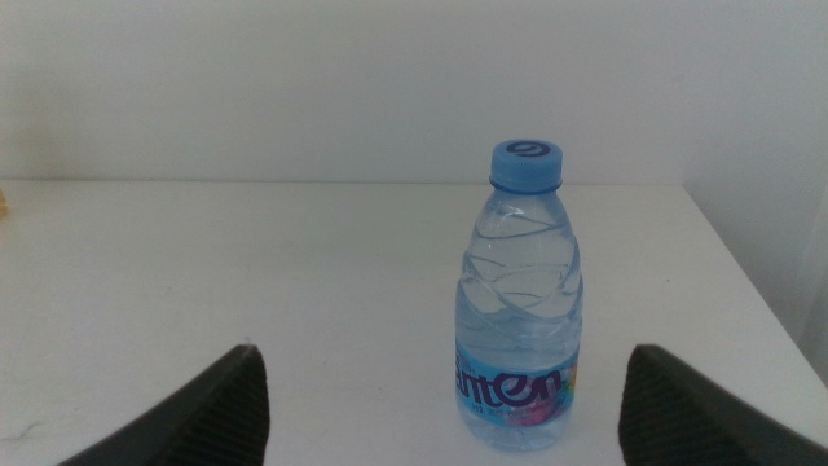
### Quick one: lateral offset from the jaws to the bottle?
1.6 in right, more or less.

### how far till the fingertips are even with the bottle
5.4 in from the fingertips.

